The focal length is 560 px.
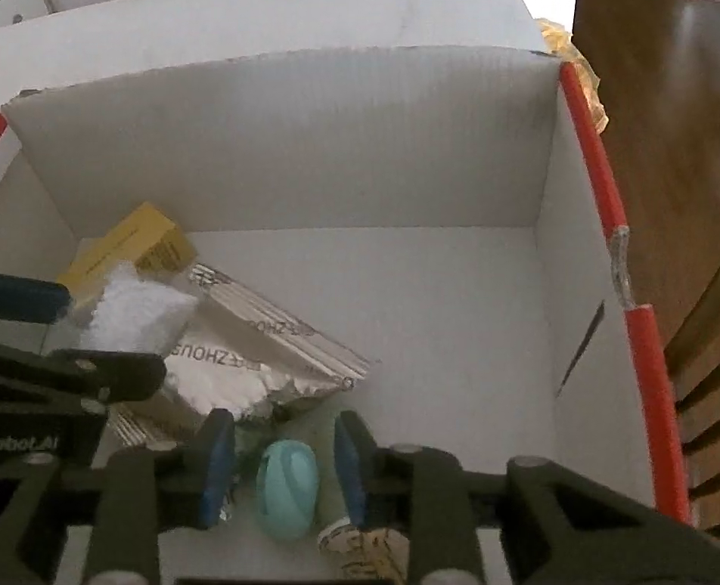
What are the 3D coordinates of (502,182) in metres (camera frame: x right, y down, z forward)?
(0.072, -0.055, 0.274)

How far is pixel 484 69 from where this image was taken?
0.729 ft

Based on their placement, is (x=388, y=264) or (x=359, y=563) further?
(x=388, y=264)

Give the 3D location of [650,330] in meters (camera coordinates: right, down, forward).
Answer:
(0.082, 0.011, 0.143)

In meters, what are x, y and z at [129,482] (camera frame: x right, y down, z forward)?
(-0.035, 0.030, 0.078)

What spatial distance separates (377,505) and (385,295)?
0.186 meters

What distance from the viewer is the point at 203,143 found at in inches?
10.41

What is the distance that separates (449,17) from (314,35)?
0.385 feet

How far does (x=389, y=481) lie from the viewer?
0.334 feet

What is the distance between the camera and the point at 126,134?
25.8 cm

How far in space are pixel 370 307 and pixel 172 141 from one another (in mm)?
129

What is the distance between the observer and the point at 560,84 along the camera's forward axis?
215mm

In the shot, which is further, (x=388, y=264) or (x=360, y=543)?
(x=388, y=264)

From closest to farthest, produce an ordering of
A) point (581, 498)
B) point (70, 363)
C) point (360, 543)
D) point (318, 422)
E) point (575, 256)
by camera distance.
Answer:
point (581, 498)
point (70, 363)
point (360, 543)
point (575, 256)
point (318, 422)

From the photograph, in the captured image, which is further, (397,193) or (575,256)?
(397,193)

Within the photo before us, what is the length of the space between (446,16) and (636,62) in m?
1.597

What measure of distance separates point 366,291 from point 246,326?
69mm

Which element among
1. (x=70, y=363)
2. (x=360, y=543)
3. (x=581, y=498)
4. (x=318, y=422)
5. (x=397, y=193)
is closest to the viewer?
(x=581, y=498)

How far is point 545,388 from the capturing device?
0.246m

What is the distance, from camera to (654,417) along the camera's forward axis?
0.434ft

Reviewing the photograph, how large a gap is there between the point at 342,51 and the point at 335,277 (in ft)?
0.377

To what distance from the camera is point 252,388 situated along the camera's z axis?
21.8 centimetres

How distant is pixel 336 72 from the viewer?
0.231 metres
